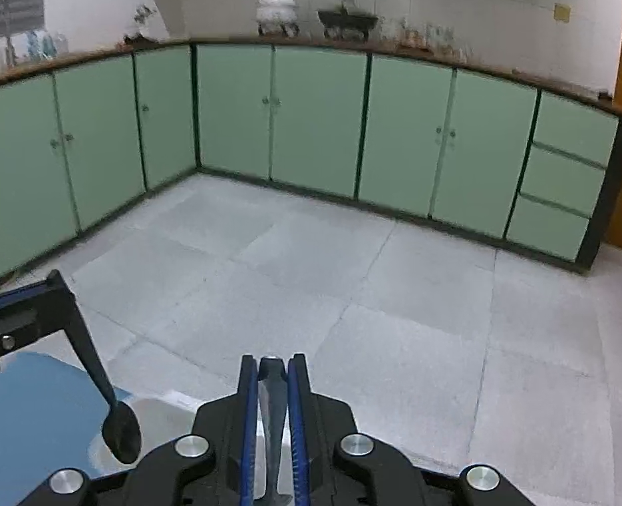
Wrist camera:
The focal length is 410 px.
Q: From the camera's viewpoint, is pixel (567, 148) closer in than pixel (60, 483)?
A: No
Q: From the camera's viewpoint, is pixel (440, 217) closer in than pixel (407, 273)?
A: No
Q: From the camera's viewpoint, is pixel (539, 99) closer in than pixel (313, 413)?
A: No
Q: Along the viewing direction, how far away is pixel (598, 295) in centimetres? No need to be exact. Digits only.
A: 152
